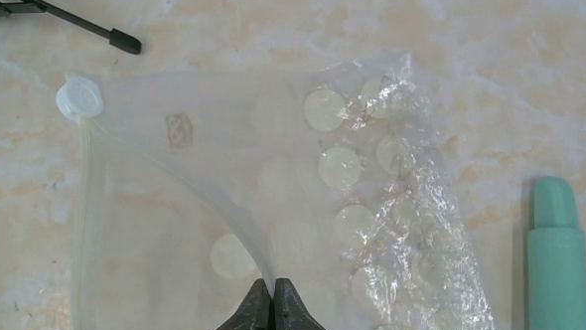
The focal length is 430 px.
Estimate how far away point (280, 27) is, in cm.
31.7
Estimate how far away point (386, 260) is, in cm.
29.3
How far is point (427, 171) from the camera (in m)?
0.299
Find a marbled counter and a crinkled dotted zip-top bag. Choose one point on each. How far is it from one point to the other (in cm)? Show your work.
Marbled counter: at (559, 66), depth ~ 30.7 cm
Crinkled dotted zip-top bag: at (331, 165), depth ~ 30.0 cm
Difference in the image plane ~ 18.1 cm
Depth difference = 30.7 - 30.0 = 0.7 cm
Distance = sqrt(difference in the image plane**2 + depth difference**2) = sqrt(18.1**2 + 0.7**2) = 18.1 cm
